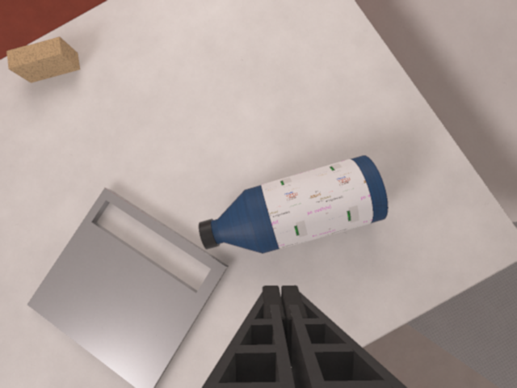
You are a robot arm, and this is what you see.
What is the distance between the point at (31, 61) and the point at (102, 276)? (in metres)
0.274
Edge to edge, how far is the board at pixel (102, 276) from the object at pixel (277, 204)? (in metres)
0.017
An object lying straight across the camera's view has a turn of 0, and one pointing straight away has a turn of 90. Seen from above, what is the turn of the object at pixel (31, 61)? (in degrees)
13
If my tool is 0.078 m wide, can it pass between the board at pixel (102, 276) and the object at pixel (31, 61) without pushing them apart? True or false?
True.
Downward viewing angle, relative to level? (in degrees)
80
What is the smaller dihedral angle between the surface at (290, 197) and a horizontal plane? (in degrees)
16
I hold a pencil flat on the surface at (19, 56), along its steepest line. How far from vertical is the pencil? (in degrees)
90
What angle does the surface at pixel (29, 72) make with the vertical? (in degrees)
0
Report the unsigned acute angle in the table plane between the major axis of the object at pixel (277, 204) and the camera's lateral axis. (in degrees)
16
